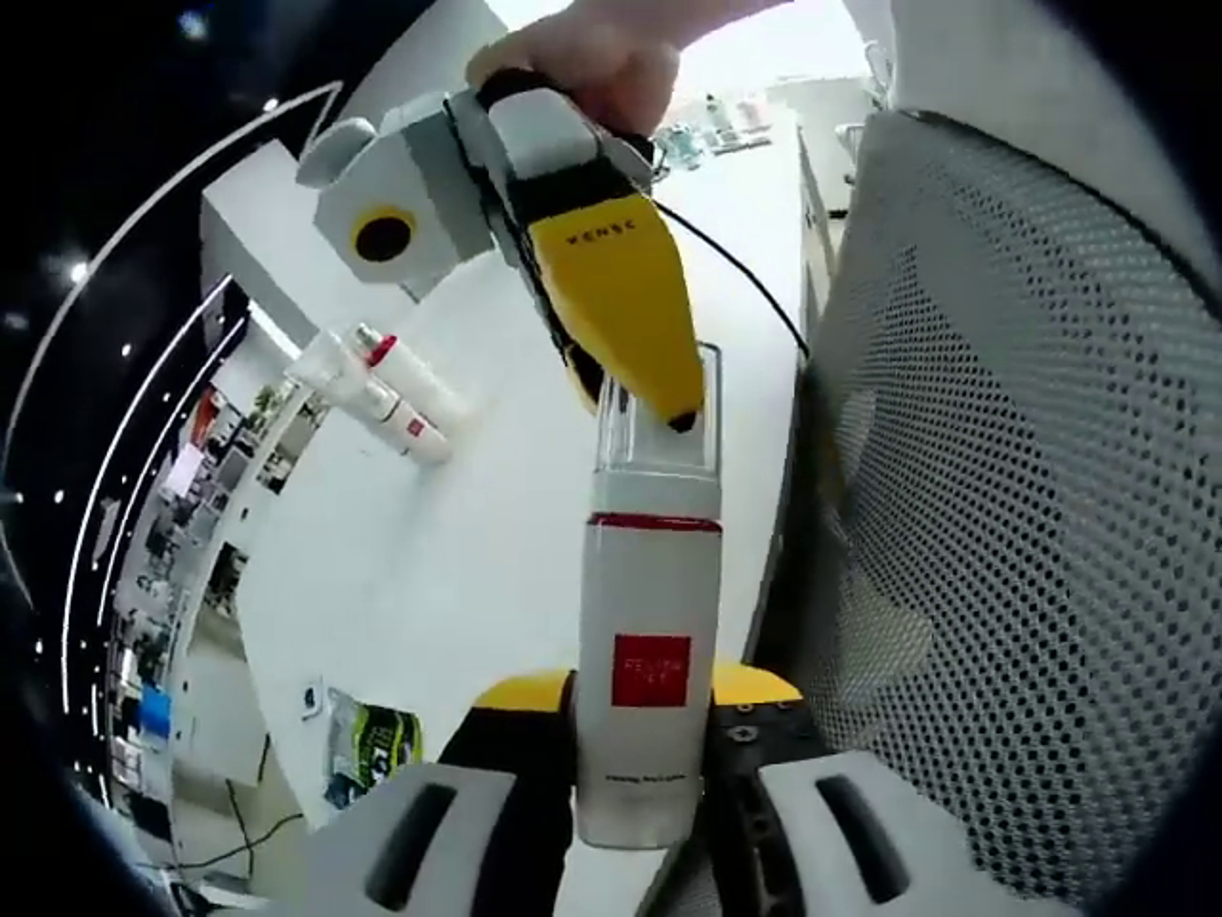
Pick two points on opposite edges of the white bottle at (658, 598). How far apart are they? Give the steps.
True size: about 2.6 cm
Edge pixels: (583, 593), (717, 602)
Apparent size = sqrt((717 - 583)^2 + (602 - 593)^2) = 134 px
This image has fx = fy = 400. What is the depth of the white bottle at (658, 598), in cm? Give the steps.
Depth = focal length * true size / apparent size = 400 * 2.6 / 134 = 7.8 cm
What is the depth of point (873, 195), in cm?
12.7
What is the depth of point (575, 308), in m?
0.070
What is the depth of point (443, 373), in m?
0.537
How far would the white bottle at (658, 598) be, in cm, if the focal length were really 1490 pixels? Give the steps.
Depth = focal length * true size / apparent size = 1490 * 2.6 / 134 = 28.9 cm
